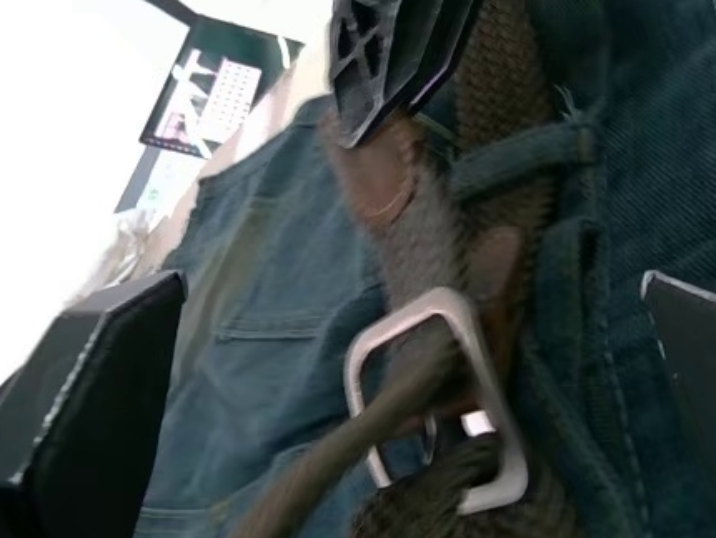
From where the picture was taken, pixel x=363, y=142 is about 0.176 m away.
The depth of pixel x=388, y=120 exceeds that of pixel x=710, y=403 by 0.094 m.
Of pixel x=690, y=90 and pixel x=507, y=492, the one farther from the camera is pixel x=690, y=90.
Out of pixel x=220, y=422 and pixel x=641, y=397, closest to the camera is pixel x=641, y=397.
